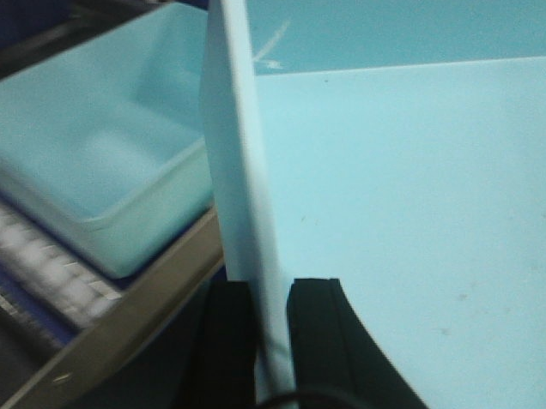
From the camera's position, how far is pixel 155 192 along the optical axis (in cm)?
36.1

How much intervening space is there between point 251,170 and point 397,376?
0.06 m

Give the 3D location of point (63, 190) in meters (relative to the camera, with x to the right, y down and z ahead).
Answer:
(-0.234, -0.015, 0.472)

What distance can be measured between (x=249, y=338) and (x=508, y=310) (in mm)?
151

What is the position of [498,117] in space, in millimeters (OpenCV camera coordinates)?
(121, -47, 231)

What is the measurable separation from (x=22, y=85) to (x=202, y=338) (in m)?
0.43

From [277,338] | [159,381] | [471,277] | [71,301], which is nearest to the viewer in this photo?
[159,381]

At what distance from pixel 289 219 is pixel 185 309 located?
4.31 inches

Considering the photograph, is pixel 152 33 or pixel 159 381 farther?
pixel 152 33

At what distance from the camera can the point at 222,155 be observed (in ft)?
0.49

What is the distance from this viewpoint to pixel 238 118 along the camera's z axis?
111 millimetres

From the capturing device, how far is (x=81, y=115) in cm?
50.4

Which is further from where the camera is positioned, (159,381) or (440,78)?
(440,78)

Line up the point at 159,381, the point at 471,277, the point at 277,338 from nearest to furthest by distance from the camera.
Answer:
the point at 159,381 < the point at 277,338 < the point at 471,277

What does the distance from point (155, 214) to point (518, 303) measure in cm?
29.1

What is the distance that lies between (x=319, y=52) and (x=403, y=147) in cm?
6.7

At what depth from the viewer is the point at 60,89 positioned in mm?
464

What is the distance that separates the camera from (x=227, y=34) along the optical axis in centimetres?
11.8

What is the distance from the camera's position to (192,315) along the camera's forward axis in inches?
3.78

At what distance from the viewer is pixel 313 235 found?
0.20m

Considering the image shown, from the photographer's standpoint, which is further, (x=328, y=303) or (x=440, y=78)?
(x=440, y=78)

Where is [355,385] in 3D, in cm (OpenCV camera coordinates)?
(1.4, 3.0, 7.3)

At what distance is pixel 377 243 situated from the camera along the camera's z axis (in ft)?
0.65
